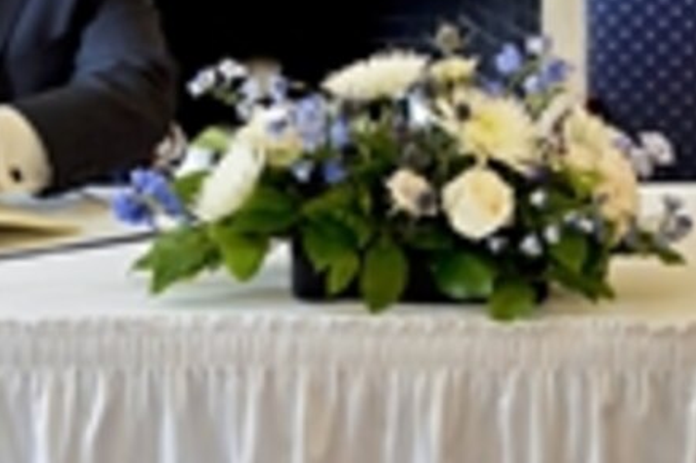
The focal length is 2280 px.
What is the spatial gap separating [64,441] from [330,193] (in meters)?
0.29

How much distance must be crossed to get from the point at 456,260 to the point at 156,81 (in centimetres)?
74

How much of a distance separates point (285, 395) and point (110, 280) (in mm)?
240

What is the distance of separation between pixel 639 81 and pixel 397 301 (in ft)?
4.56

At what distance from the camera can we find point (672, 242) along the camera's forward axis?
199 cm

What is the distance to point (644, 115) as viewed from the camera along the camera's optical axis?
10.5 ft

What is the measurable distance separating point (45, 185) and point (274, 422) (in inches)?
22.5

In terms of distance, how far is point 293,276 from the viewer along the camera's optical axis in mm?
1899

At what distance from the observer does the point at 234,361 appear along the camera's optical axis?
71.0 inches

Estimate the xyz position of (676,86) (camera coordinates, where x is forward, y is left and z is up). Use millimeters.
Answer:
(3180, -460, 203)

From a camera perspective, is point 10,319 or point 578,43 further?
point 578,43

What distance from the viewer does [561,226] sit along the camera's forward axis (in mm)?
1807

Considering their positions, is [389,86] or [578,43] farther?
[578,43]

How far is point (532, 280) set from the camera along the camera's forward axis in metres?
1.84

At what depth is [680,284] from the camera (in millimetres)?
1959

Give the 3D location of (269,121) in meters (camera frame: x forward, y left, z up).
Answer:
(1.84, 0.06, 0.09)

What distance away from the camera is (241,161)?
183cm

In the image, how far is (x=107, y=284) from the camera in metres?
1.96

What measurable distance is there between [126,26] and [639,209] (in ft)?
2.59

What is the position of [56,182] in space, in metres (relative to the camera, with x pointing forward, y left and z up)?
(2.29, 0.29, 0.05)
